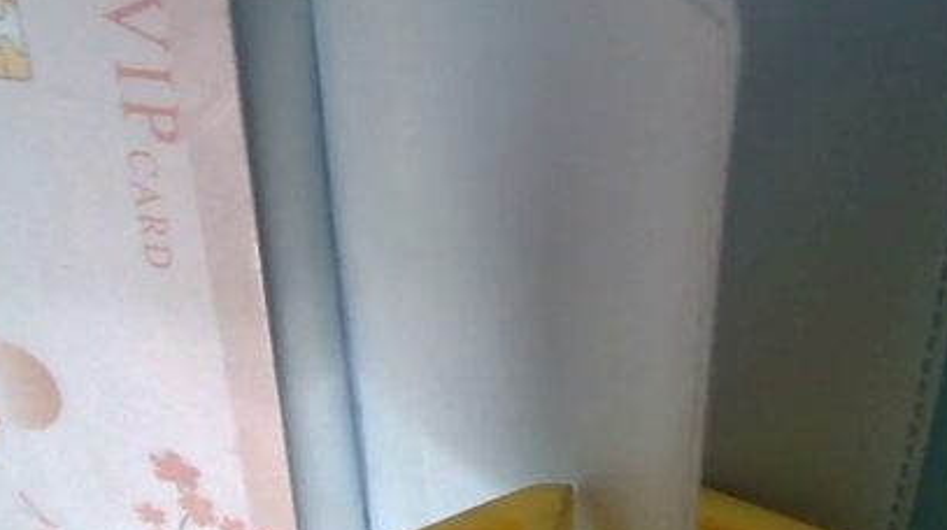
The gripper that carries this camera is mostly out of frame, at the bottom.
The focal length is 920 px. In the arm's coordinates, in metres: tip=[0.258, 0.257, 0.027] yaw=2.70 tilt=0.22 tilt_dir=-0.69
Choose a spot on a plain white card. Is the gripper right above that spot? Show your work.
Plain white card: at (536, 219)
Going straight down, the gripper lands at: (613, 527)
Offset right in the image ~ -0.009 m
Offset up in the image ~ 0.031 m
Image right, in the arm's axes = (cos(yaw), sin(yaw)) = (cos(2.70), sin(2.70)) = (-0.904, 0.427)
Image up, in the arm's axes = (-sin(yaw), cos(yaw)) = (-0.427, -0.904)
Move = offset right * image right + offset up * image up = -0.009 * (-0.904, 0.427) + 0.031 * (-0.427, -0.904) = (-0.005, -0.032) m
Target = tip + move = (0.258, 0.257) + (-0.005, -0.032) = (0.253, 0.225) m
Distance to move = sqrt((-0.005)**2 + (-0.032)**2) = 0.032 m
Lined up (within 0.02 m)? 0.032 >= 0.02, so no
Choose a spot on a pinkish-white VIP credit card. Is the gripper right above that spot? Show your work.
Pinkish-white VIP credit card: at (75, 242)
Going straight down, the gripper lands at: (613, 527)
Offset right in the image ~ -0.061 m
Offset up in the image ~ 0.024 m
Image right, in the arm's axes = (cos(yaw), sin(yaw)) = (cos(2.70), sin(2.70)) = (-0.904, 0.427)
Image up, in the arm's axes = (-sin(yaw), cos(yaw)) = (-0.427, -0.904)
Move = offset right * image right + offset up * image up = -0.061 * (-0.904, 0.427) + 0.024 * (-0.427, -0.904) = (0.045, -0.048) m
Target = tip + move = (0.258, 0.257) + (0.045, -0.048) = (0.303, 0.209) m
Distance to move = sqrt(0.045**2 + (-0.048)**2) = 0.066 m
Lined up (within 0.02 m)? 0.066 >= 0.02, so no
